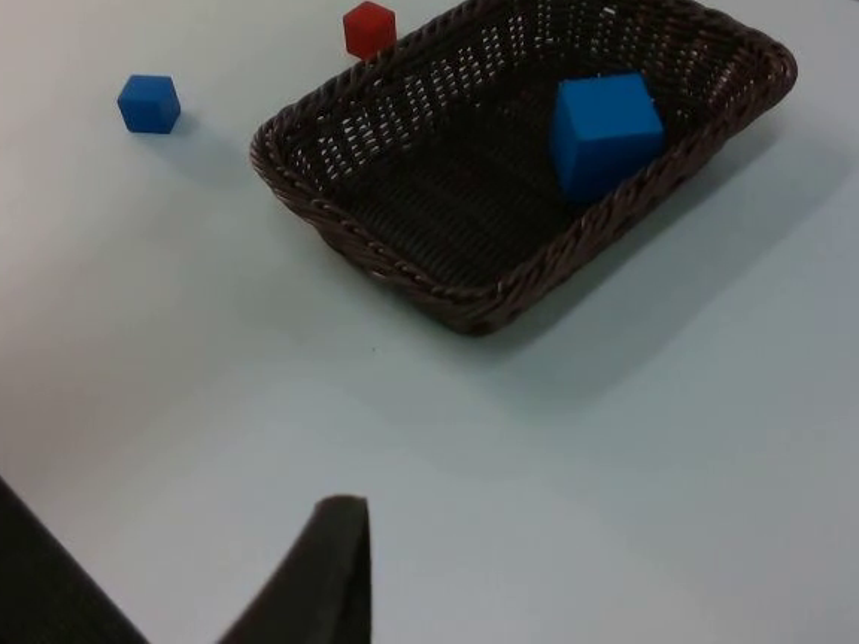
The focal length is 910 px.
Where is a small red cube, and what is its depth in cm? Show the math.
Pixel: (369, 27)
Opposite edges: (343, 31), (395, 31)
Size in pixels = 395 − 343 = 52 px
Real size ≈ 3.8 cm
Depth = focal length × real size ÷ size in pixels = 910 × 3.8 ÷ 52 = 66.5 cm
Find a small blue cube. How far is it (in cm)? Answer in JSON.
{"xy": [151, 100], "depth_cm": 61.2}
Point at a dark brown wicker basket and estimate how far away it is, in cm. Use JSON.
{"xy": [381, 248], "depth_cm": 46.5}
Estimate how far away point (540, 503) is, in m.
0.429
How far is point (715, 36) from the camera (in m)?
0.562
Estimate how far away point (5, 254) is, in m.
0.560
